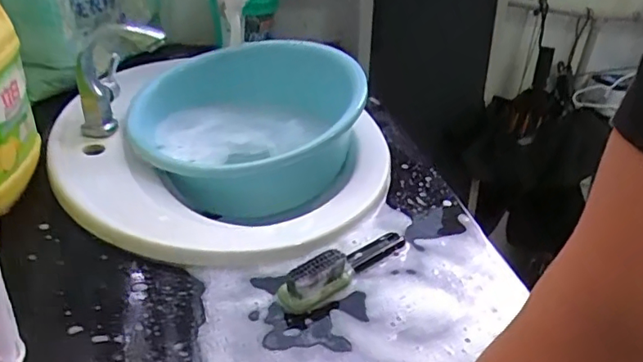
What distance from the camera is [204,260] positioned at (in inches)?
21.84

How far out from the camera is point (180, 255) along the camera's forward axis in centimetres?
56.1

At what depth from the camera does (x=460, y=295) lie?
54.5 centimetres

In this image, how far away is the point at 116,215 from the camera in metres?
0.594

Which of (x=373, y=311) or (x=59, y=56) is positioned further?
(x=59, y=56)

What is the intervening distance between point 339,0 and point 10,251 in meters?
0.789

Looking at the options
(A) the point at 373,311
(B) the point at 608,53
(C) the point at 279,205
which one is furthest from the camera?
(B) the point at 608,53

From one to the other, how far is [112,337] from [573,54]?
3.844ft

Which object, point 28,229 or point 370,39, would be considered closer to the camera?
point 28,229

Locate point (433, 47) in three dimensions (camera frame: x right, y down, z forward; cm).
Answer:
(24.6, -29.3, 119.7)

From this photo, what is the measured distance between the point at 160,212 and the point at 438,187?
1.183 ft

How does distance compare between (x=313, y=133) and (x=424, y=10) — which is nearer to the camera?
(x=313, y=133)

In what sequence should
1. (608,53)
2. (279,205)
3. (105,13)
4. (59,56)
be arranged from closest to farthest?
(279,205)
(59,56)
(105,13)
(608,53)

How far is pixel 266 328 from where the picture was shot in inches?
19.46

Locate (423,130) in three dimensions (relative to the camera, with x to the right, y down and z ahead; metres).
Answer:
(0.234, -0.116, 1.246)

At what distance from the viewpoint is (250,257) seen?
1.839 feet

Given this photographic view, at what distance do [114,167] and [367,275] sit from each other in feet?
1.158

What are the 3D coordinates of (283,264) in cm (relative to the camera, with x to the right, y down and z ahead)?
(-4.0, 8.7, 56.5)

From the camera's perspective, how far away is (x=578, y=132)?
4.201ft

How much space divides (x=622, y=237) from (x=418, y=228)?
15.06 inches

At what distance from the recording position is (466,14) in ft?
3.935

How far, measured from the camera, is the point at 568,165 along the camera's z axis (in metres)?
1.291

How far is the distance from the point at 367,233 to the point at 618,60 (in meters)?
0.968
